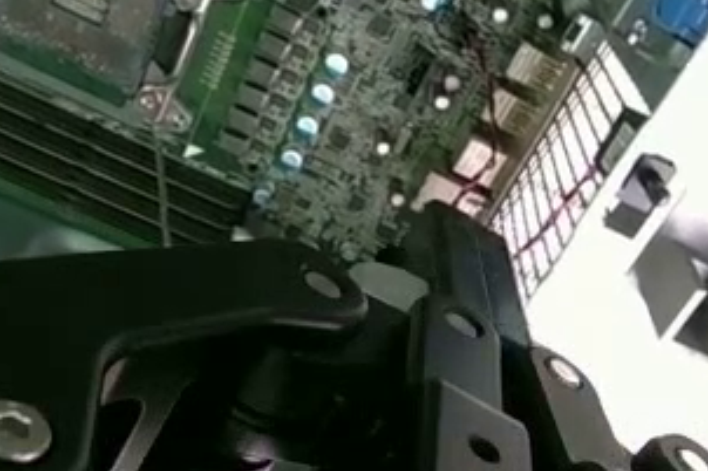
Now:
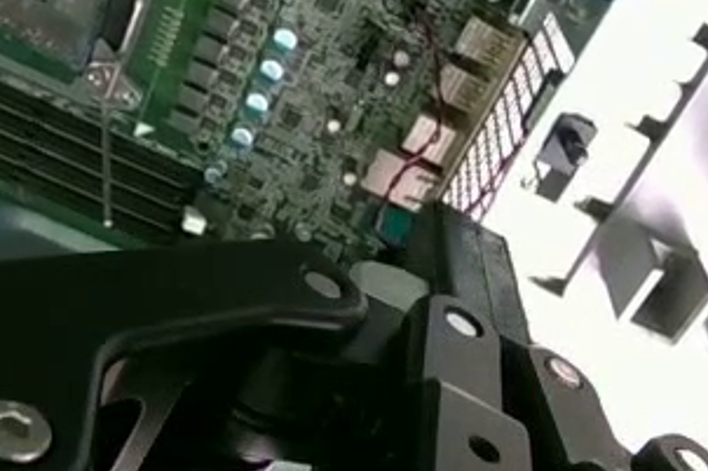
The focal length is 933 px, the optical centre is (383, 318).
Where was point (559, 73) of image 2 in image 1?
[636, 114]
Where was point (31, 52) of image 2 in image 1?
[84, 76]
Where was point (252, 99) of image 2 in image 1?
[301, 122]
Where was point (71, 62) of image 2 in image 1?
[123, 85]
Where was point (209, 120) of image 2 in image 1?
[259, 142]
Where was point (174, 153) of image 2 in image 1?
[223, 174]
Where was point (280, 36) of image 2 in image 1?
[331, 60]
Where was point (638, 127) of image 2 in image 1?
hidden
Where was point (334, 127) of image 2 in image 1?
[383, 150]
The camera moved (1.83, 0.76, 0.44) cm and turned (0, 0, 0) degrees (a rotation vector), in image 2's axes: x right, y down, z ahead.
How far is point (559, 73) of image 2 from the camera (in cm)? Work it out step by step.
Match in image 1: (636, 114)
Lens distortion: small
Corrected for the turn = (636, 114) rotated by (0, 0, 0) degrees = (636, 114)
Disparity in x = 636 − 559 = 77 px
Pixels from centre = 636 − 383 = 253 px
Depth = (focal length × move right − pixels from centre × move ahead) ÷ disparity = (933 × 1.83 − 253 × 0.44) ÷ 77 = (1707.39 − 111.32) ÷ 77 = 1596.07 ÷ 77 = 20.7 cm
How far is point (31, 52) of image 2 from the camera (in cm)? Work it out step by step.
Match in image 1: (84, 76)
Lens distortion: small
Corrected for the turn = (84, 76) rotated by (0, 0, 0) degrees = (84, 76)
Disparity in x = 84 − 31 = 53 px
Pixels from centre = 84 − 383 = -299 px
Depth = (focal length × move right − pixels from centre × move ahead) ÷ disparity = (933 × 1.83 − (-299) × 0.44) ÷ 53 = (1707.39 − (-131.56)) ÷ 53 = 1838.95 ÷ 53 = 34.7 cm
